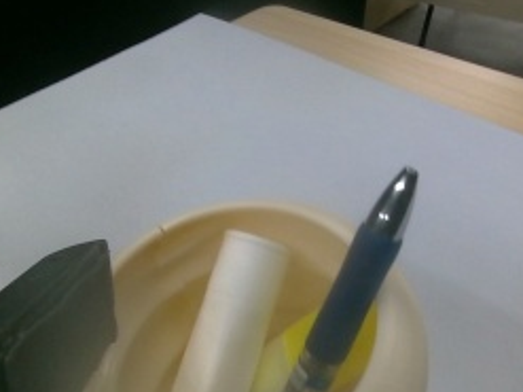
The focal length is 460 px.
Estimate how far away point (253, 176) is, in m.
0.309
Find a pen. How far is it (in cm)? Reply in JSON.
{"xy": [373, 246], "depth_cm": 10.9}
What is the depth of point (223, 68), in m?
0.419
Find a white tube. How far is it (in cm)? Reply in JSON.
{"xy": [214, 376], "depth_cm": 14.5}
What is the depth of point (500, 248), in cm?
24.4
